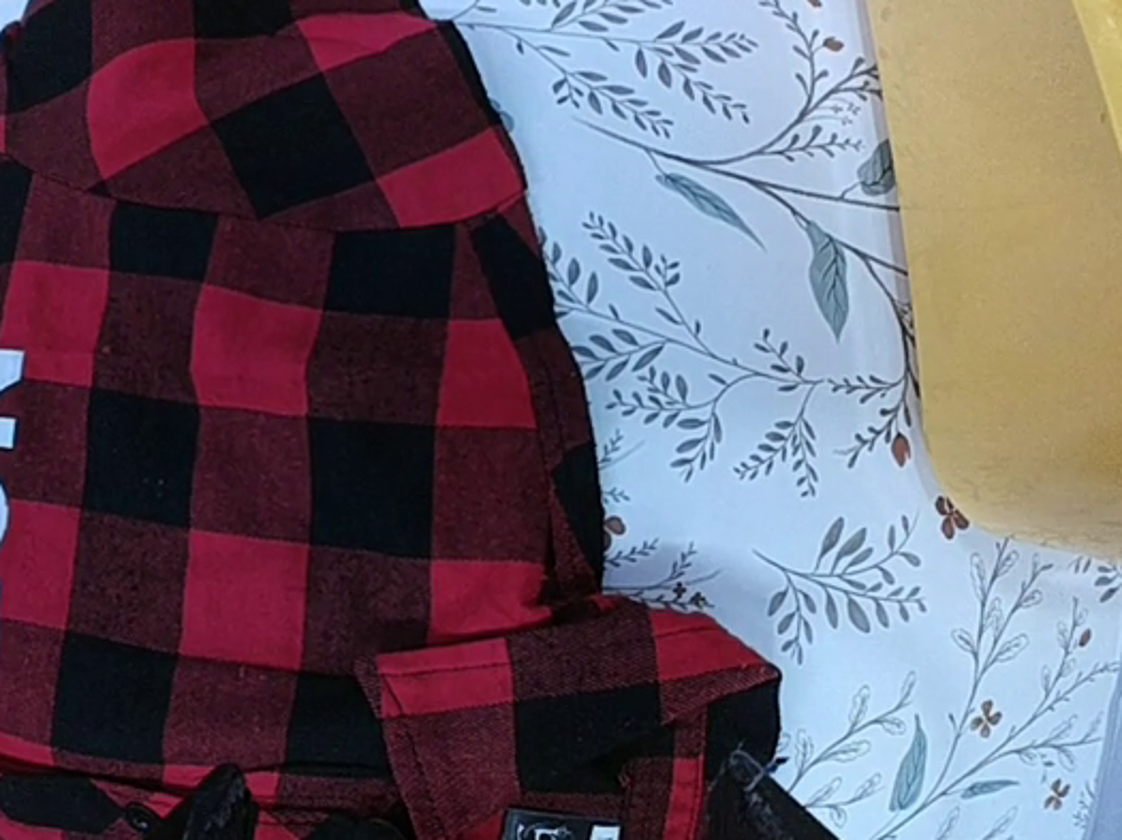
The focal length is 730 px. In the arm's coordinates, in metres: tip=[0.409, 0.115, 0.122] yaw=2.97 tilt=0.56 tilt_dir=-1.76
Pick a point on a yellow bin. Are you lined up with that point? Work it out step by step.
Yellow bin: pixel (1007, 334)
Going straight down, the gripper lands at: (476, 663)
Gap right in the picture ≈ 0.146 m
Gap up in the picture ≈ 0.081 m
Picture right, in the arm's axes = (cos(yaw), sin(yaw)) = (cos(2.97), sin(2.97)) = (-0.985, 0.171)
Picture up, in the arm's axes = (-sin(yaw), cos(yaw)) = (-0.171, -0.985)
Move = gap right × picture right + gap up × picture up = 0.146 × (-0.985, 0.171) + 0.081 × (-0.171, -0.985) = (-0.158, -0.055) m
Goal = tip + move = (0.409, 0.115) + (-0.158, -0.055) = (0.251, 0.060) m
Distance to move = √((-0.158)² + (-0.055)²) = 0.167 m
Lined up (within 0.02 m)? 0.167 ≥ 0.02, so no
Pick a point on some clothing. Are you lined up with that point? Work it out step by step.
Clothing: pixel (195, 460)
Going straight down, the gripper lands at: (476, 663)
Gap right in the picture ≈ -0.082 m
Gap up in the picture ≈ 0.057 m
Picture right, in the arm's axes = (cos(yaw), sin(yaw)) = (cos(2.97), sin(2.97)) = (-0.985, 0.171)
Picture up, in the arm's axes = (-sin(yaw), cos(yaw)) = (-0.171, -0.985)
Move = gap right × picture right + gap up × picture up = -0.082 × (-0.985, 0.171) + 0.057 × (-0.171, -0.985) = (0.071, -0.070) m
Goal = tip + move = (0.409, 0.115) + (0.071, -0.070) = (0.480, 0.045) m
Distance to move = √(0.071² + (-0.070)²) = 0.100 m
Lined up (within 0.02 m)? 0.100 ≥ 0.02, so no
